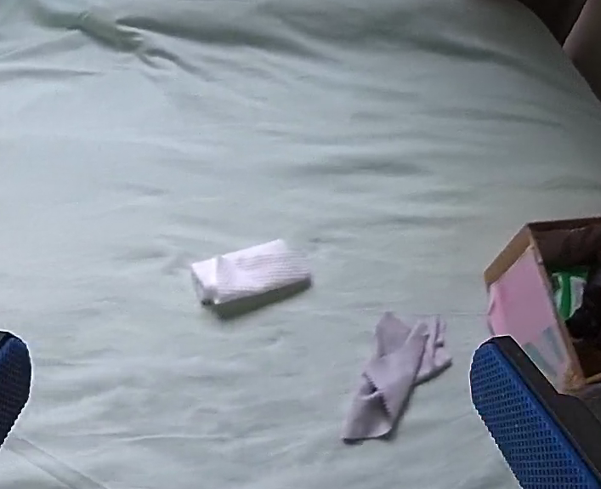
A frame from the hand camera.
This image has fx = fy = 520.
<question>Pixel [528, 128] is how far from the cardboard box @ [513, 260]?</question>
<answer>313 mm</answer>
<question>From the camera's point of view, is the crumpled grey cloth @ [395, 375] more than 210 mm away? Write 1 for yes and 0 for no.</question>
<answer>1</answer>
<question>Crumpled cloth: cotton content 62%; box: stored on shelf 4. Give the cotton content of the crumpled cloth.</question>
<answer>62%</answer>
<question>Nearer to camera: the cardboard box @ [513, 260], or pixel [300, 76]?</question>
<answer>the cardboard box @ [513, 260]</answer>
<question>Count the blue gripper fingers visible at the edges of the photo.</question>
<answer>There are two blue gripper fingers.</answer>
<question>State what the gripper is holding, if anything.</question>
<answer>Nothing</answer>
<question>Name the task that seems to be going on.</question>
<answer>Folding or tidying cloths</answer>
